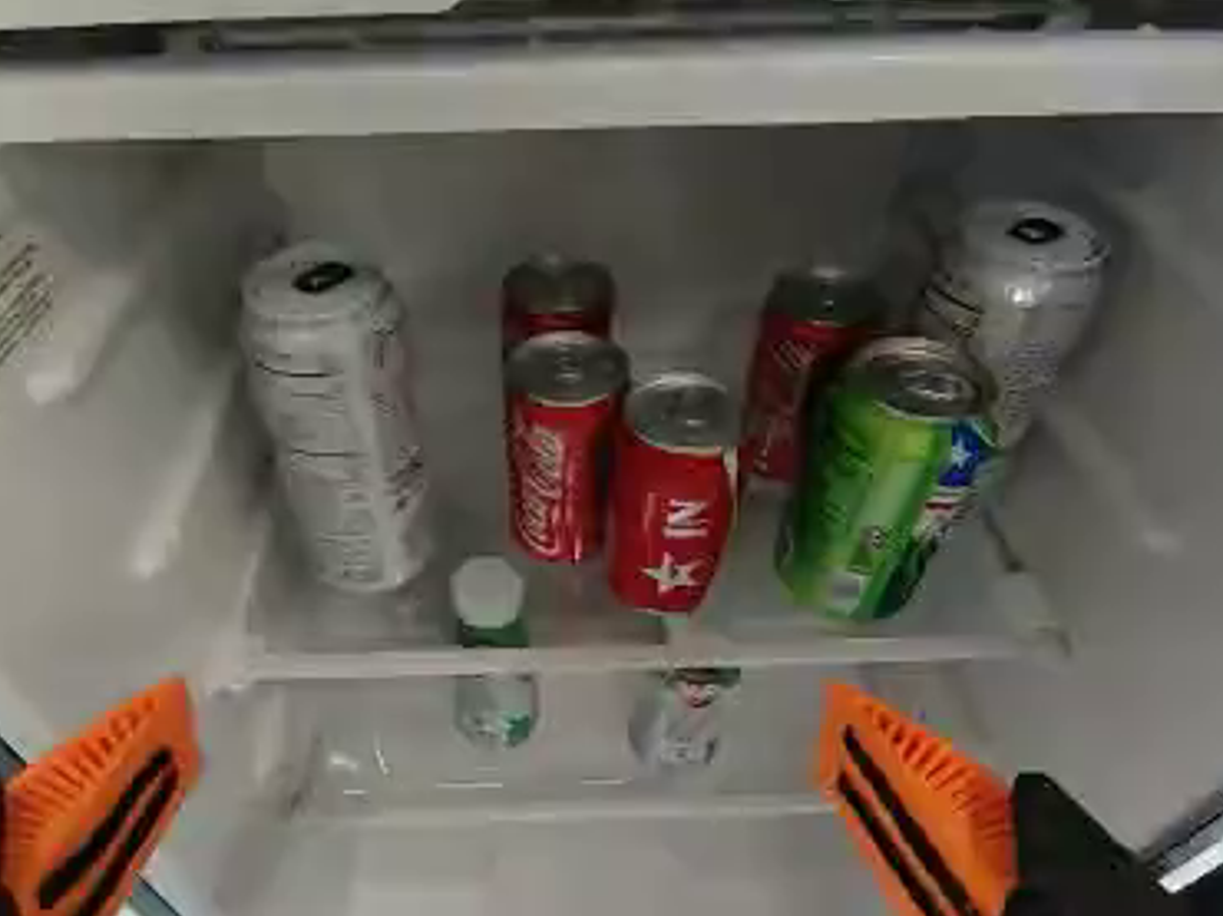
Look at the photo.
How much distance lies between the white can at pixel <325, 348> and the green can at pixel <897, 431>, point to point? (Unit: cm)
21.6 cm.
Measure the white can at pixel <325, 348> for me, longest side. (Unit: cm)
15.8 cm.
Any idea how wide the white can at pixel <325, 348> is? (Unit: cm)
6.0 cm.
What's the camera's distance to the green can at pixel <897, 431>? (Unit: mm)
297 mm.
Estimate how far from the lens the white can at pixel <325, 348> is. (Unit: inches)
11.4 in.
